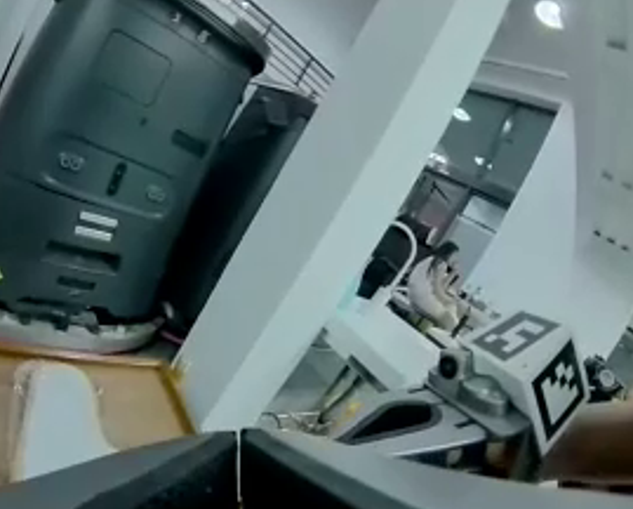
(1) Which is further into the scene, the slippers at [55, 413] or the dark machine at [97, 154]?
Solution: dark machine
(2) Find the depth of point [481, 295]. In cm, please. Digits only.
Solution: 502.0
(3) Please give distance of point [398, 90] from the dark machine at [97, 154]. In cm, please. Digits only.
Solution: 69.2
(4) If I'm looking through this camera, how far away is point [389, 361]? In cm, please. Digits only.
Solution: 85.2
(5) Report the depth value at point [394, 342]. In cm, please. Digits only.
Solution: 108.1
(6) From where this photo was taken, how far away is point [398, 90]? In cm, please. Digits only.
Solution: 76.5
